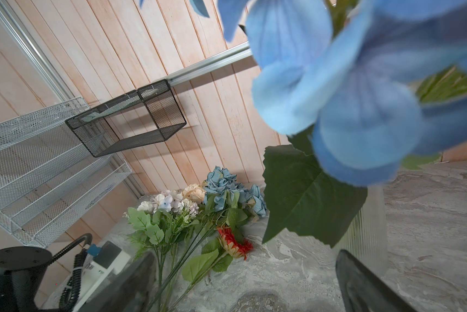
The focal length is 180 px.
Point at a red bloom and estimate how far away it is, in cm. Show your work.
Pixel: (238, 249)
Edges: (219, 234), (247, 253)
Span in pixels = sqrt((247 - 219)^2 + (253 - 234)^2) = 34 px
Actual span ≈ 7.2 cm
Distance = focal length * actual span / span in pixels = 180 * 7.2 / 34 = 38.1 cm
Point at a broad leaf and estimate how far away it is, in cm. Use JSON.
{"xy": [314, 205], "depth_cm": 13.6}
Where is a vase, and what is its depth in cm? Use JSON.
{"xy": [363, 240], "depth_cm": 28.3}
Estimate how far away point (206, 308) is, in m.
0.362
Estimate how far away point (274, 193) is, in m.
0.136
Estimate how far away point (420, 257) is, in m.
0.311
